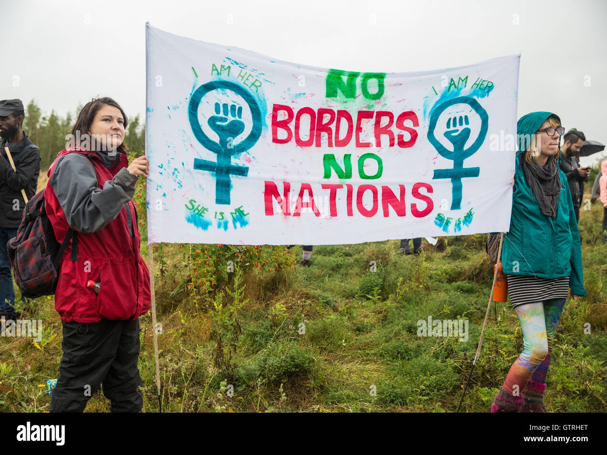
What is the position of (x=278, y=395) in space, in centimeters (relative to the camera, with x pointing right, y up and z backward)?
(-20, -133, -354)

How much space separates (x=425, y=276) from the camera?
20.1 feet

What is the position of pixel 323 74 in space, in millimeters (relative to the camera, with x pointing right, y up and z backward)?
(140, 1098, -3227)

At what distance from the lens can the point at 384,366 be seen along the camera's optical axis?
4.10 m

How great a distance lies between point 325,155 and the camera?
326cm

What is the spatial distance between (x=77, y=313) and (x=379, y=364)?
2.78 m

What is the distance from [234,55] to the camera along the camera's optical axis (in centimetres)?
304

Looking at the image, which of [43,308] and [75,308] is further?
[43,308]

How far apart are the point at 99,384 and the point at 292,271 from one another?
361 cm

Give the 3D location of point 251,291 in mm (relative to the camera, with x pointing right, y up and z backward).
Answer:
(-626, -766, -5405)

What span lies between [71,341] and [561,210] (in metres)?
3.21

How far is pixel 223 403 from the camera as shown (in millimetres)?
3289

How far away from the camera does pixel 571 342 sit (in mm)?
4656

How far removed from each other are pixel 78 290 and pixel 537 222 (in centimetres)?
293

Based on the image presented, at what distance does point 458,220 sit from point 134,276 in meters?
2.29

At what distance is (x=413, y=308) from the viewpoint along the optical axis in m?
5.35

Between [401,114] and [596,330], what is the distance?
3561 mm

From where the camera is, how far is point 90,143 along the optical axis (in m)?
2.50

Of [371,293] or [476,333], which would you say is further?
[371,293]

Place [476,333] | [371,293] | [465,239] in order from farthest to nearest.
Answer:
[465,239] → [371,293] → [476,333]

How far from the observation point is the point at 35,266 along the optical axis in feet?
7.56

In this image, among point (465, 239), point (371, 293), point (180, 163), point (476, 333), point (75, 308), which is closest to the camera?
point (75, 308)

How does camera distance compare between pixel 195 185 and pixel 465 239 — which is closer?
pixel 195 185
